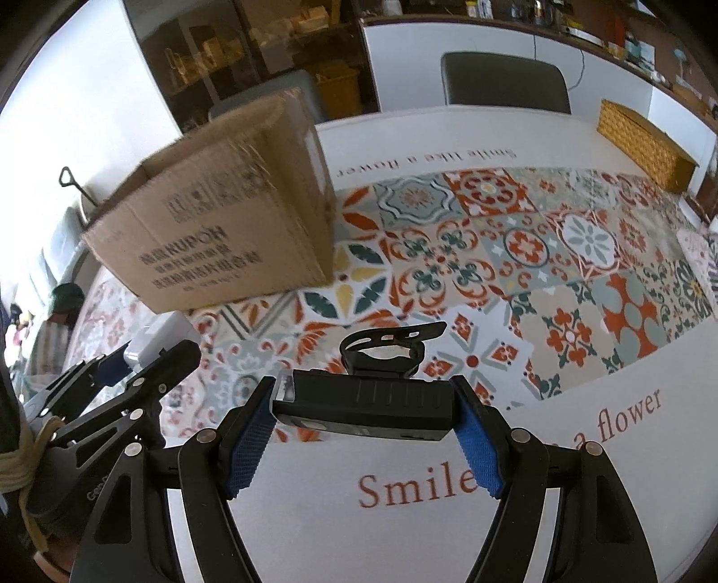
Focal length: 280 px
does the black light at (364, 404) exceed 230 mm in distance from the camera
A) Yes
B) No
B) No
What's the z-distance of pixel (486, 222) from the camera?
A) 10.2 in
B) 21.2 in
A) 10.2 in
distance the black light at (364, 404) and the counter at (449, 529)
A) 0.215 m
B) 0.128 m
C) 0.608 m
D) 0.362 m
B) 0.128 m
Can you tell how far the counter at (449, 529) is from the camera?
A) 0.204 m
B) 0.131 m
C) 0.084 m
B) 0.131 m
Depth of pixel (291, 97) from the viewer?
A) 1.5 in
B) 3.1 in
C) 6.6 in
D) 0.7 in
C) 6.6 in
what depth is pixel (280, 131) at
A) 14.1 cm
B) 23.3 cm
A) 14.1 cm
